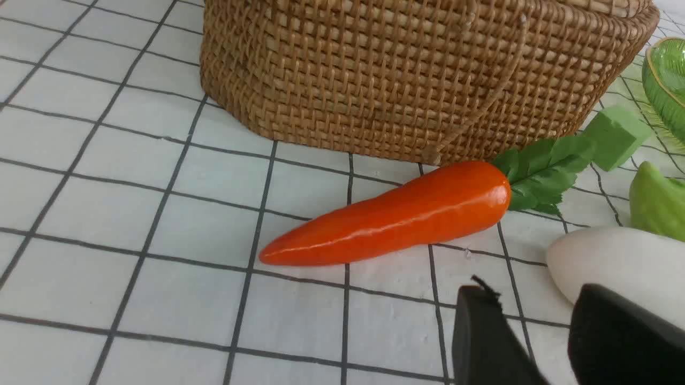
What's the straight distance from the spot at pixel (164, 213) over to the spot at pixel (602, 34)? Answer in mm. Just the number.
248

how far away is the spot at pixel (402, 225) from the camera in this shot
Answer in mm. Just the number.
247

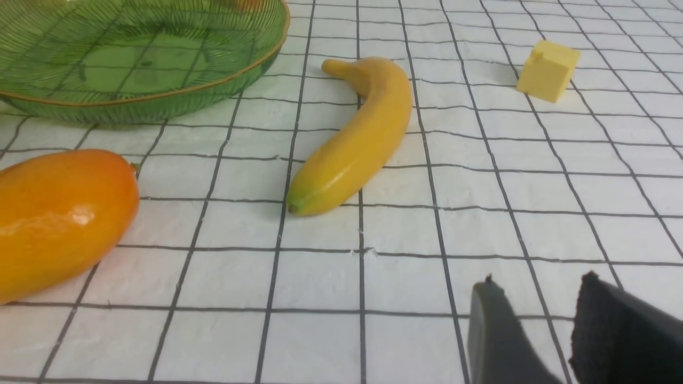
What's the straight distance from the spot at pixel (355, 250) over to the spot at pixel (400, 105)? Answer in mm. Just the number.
120

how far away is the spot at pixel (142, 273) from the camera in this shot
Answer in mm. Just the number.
263

